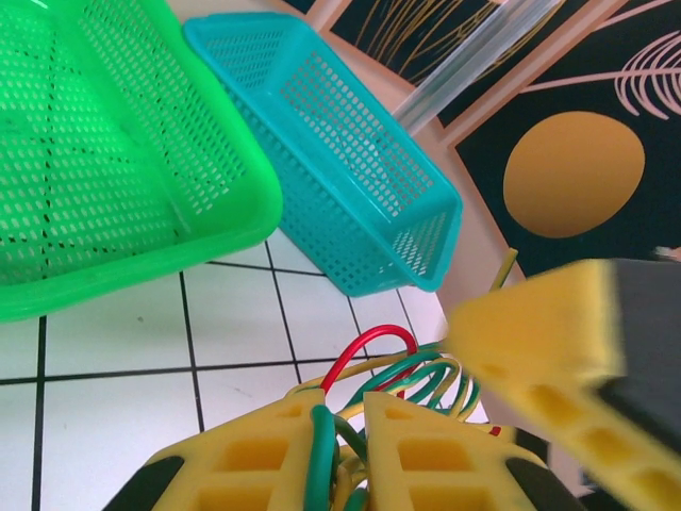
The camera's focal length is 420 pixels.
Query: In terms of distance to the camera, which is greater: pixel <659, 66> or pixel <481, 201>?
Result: Pixel <481, 201>.
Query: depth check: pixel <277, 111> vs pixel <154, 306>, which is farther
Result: Pixel <277, 111>.
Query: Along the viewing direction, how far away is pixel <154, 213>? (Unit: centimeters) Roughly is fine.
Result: 37 cm.
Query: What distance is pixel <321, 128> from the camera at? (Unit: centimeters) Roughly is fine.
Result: 62 cm.
